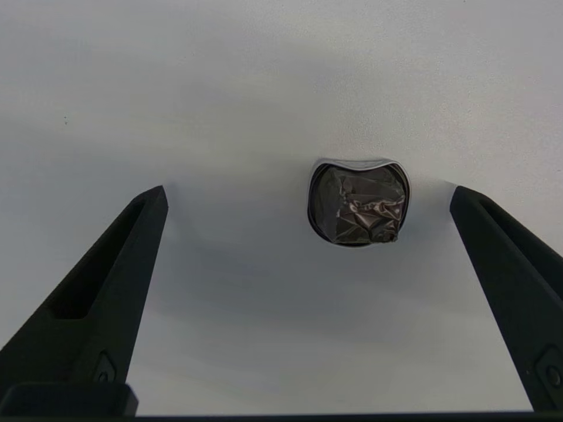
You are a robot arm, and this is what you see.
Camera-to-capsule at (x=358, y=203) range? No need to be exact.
11 cm
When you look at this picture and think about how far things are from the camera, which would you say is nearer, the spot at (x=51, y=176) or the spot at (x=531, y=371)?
the spot at (x=531, y=371)
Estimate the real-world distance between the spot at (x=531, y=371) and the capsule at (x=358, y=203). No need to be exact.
6 cm
